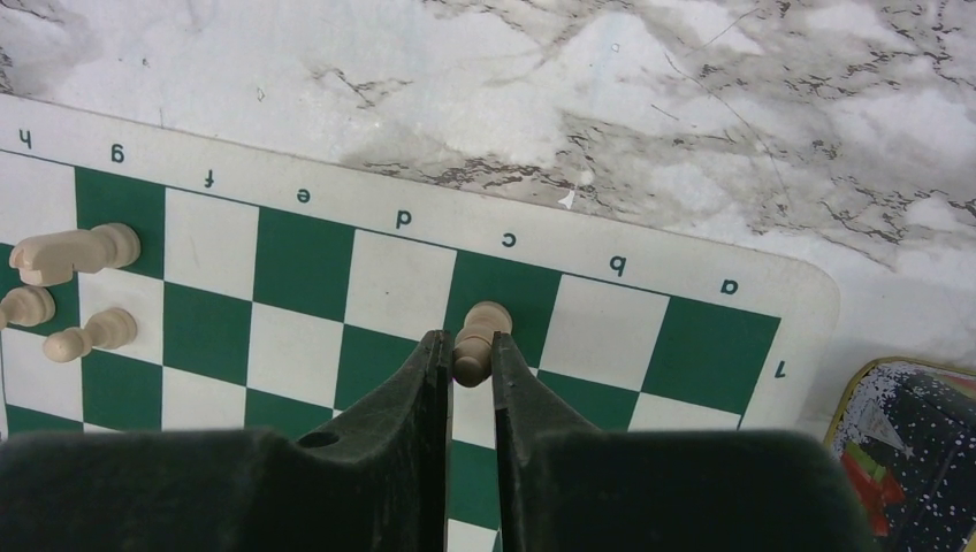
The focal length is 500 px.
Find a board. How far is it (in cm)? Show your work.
Pixel: (313, 259)
Edge pixels: (131, 266), (815, 268)
Span in pixels = sqrt((815 - 131)**2 + (268 - 266)**2) = 684 px
True span ~ 24.8 cm
Depth = focal length * true span / span in pixels = 500 * 24.8 / 684 = 18.1 cm
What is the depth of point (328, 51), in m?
0.16
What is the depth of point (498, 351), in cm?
12.3
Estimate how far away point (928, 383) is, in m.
0.15
